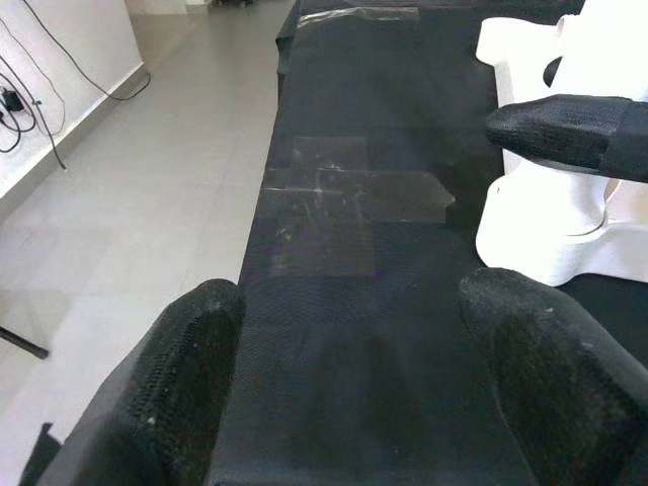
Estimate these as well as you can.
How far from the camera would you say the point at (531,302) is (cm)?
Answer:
7.7 cm
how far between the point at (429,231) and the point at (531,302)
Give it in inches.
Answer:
7.2 in
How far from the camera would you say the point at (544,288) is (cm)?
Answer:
8.1 cm
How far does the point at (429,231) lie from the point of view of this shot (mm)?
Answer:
257 mm
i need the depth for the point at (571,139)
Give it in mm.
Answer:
147 mm
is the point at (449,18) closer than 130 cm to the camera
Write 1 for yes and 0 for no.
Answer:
1
